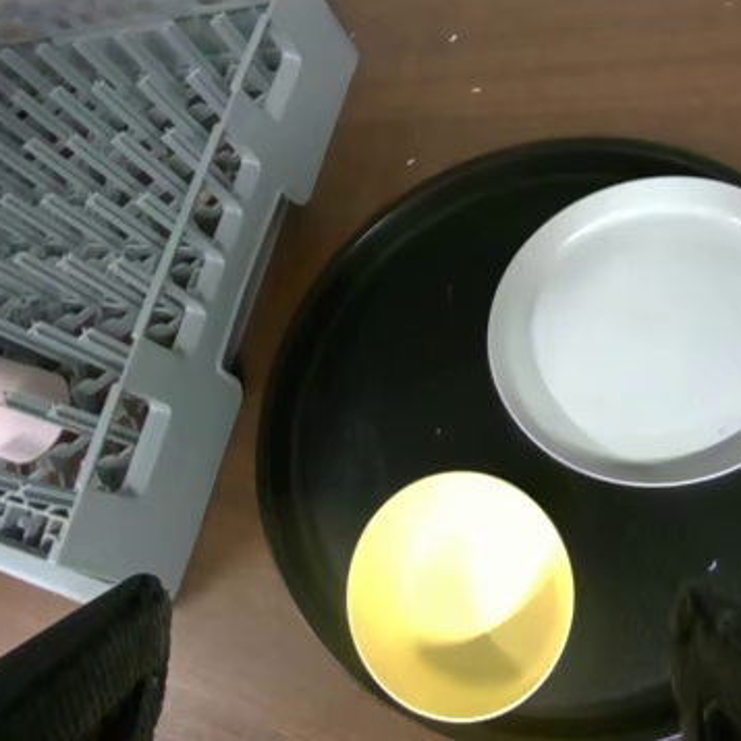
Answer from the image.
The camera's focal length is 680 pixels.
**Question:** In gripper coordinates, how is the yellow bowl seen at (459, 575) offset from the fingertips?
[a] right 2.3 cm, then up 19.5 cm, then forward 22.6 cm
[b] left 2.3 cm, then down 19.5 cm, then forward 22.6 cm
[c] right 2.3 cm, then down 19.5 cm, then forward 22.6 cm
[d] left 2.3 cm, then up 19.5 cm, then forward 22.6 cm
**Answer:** c

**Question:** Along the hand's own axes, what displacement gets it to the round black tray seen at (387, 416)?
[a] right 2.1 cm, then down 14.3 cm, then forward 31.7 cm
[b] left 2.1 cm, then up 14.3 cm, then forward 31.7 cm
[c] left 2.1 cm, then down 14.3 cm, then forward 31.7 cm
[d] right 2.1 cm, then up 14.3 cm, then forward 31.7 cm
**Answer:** c

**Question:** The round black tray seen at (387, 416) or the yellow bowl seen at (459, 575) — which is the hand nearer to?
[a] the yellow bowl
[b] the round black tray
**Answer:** a

